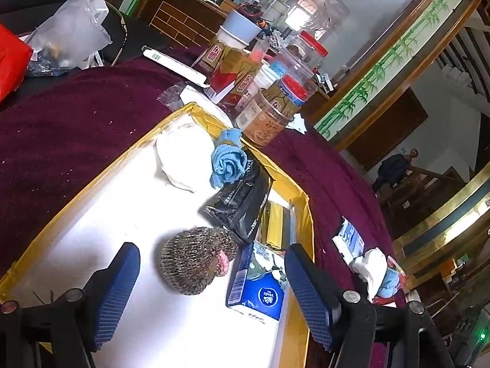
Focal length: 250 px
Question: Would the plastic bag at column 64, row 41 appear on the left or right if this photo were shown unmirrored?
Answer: left

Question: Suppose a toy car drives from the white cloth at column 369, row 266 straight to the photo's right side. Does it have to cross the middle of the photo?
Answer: no

